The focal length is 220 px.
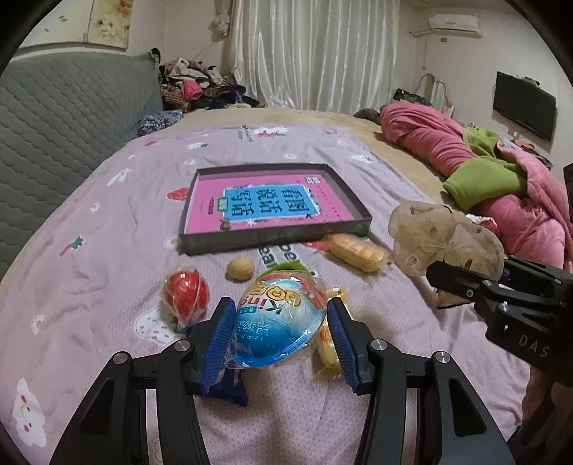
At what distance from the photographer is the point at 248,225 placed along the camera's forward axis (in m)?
0.356

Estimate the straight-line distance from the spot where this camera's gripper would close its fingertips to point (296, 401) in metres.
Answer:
0.105

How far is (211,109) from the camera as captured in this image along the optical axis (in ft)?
4.828

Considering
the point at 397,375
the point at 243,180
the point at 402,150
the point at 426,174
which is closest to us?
the point at 397,375

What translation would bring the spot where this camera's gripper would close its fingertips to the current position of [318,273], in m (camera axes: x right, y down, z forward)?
(0.046, 0.002, 0.153)

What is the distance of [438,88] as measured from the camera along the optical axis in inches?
83.98

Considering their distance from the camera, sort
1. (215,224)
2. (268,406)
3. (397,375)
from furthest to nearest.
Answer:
(215,224), (268,406), (397,375)

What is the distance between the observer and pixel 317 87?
7.111ft

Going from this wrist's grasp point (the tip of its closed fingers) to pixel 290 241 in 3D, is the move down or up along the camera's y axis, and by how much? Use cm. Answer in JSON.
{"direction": "up", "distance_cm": 4.0}

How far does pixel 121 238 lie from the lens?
11.89 inches

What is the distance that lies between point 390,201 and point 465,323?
1.009 feet

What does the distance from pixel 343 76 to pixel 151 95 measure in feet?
7.450

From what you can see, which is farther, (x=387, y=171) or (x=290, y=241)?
(x=387, y=171)

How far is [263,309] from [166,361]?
56 mm

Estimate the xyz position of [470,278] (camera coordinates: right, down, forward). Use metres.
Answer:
(0.119, 0.021, 0.102)

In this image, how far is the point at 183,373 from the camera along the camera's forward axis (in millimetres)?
60

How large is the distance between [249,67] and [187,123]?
4.963ft

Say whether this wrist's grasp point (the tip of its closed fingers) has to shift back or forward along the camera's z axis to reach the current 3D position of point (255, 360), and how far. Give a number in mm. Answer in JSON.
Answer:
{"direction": "back", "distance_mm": 31}

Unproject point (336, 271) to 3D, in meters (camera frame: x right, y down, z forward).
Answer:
(0.070, 0.035, 0.285)

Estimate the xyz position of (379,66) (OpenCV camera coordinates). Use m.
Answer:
(1.317, -2.436, 2.049)

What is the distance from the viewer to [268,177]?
485 mm

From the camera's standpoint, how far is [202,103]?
1444mm

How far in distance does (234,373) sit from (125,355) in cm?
12.9

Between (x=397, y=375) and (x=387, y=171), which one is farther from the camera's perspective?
(x=387, y=171)

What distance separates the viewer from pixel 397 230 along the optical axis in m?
0.139

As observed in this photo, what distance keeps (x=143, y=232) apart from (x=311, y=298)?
327 mm

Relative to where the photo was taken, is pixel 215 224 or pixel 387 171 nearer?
pixel 215 224
